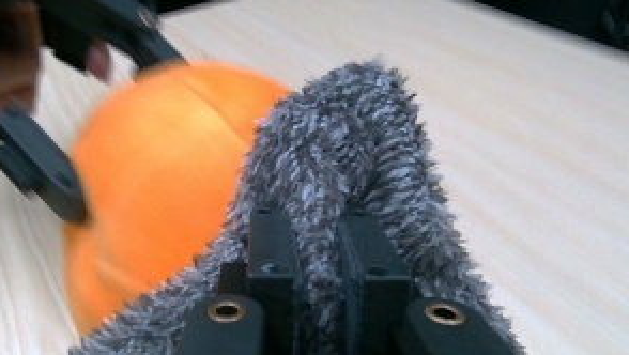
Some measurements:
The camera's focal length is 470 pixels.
depth from camera for the grey fuzzy cloth at (343, 161)
I need it in centimeters.
Answer: 10.0 cm
What's the z-distance of point (16, 323) from the camera? I need it in centimeters.
Answer: 22.0 cm
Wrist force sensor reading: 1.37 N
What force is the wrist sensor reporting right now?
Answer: The wrist sensor is reporting a force of 1.37 N.
Is point (249, 5) less than 100 cm out from the lens? Reply YES or NO.
Answer: YES
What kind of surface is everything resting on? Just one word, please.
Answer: Table
Identify whichever of point (161, 323) and point (18, 268) lies farther from the camera.
Answer: Point (18, 268)
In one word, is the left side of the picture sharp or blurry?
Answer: Blurry
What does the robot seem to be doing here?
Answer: It seems to be gripping a fuzzy grey cloth while another gripper handles an orange object.
